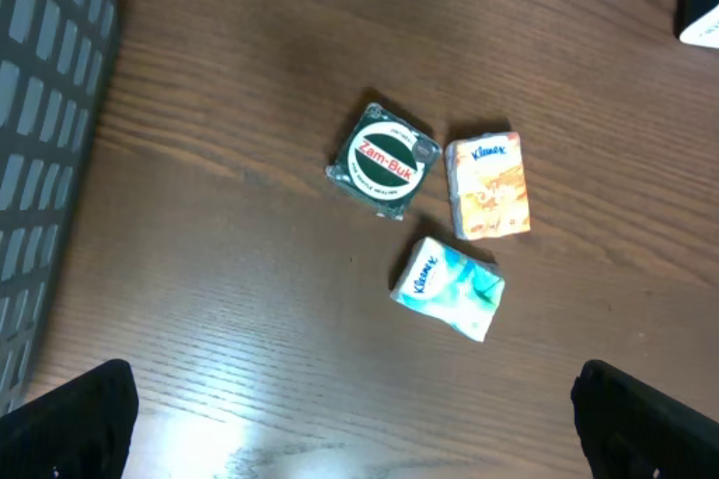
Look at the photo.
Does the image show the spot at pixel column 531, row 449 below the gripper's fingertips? yes
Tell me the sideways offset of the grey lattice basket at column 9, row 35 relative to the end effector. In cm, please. left: 13.5
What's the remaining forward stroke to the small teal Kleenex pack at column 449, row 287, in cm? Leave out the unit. 20.0
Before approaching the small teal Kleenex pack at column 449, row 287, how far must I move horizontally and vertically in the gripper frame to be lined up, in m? right: 0.070, down: 0.108
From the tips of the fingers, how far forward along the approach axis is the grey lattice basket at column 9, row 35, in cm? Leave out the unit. 12.2
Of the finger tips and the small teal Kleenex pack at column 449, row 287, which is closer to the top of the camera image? the small teal Kleenex pack at column 449, row 287
